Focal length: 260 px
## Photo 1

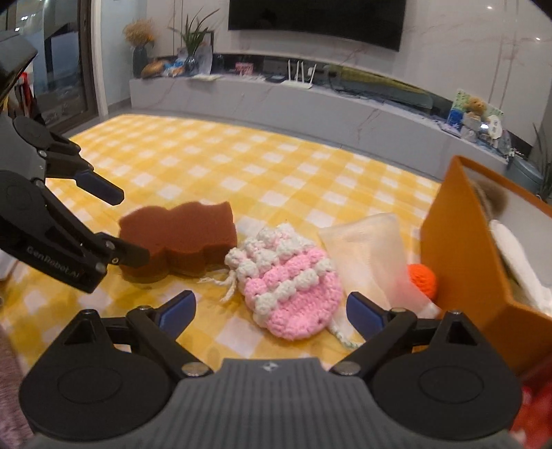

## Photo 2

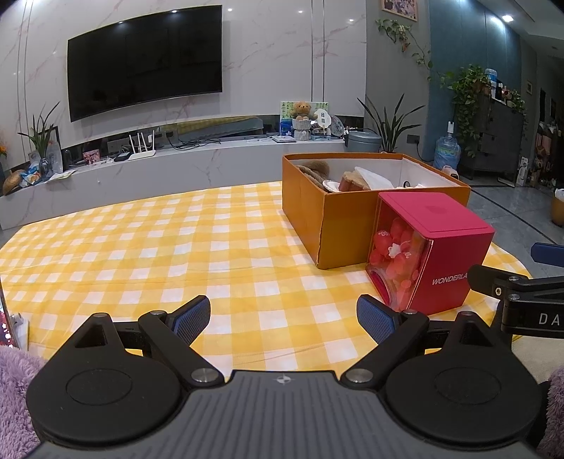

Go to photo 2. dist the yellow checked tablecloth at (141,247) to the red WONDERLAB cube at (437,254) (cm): 43.6
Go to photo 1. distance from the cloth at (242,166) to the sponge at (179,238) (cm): 19.5
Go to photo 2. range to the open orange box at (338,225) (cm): 33.0
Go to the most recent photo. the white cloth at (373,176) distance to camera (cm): 43.1
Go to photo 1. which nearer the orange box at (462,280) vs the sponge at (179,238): orange box
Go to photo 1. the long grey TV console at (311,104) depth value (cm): 144.1
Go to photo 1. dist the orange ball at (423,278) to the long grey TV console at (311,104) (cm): 151.9
